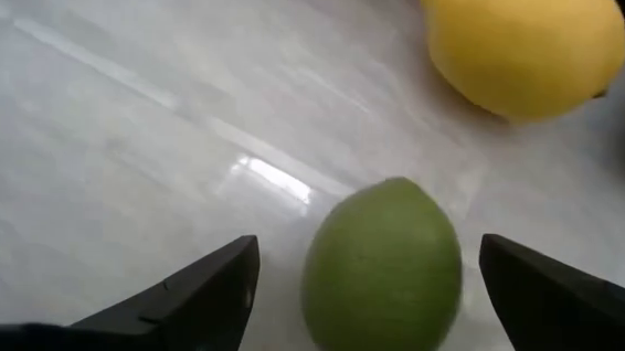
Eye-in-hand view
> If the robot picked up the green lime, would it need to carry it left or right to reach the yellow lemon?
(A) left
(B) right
B
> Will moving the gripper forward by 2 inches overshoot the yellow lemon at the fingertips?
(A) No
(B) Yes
B
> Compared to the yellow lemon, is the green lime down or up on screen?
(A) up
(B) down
B
